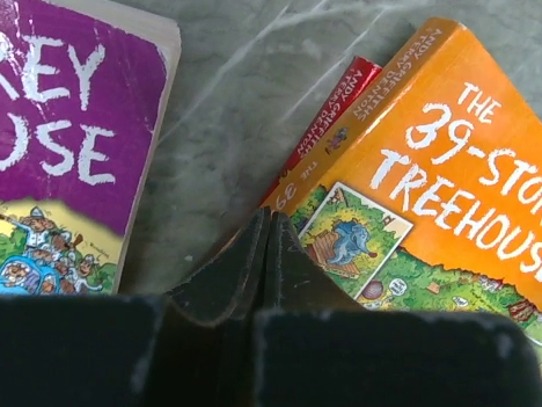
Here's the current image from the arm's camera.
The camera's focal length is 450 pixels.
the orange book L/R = Right.
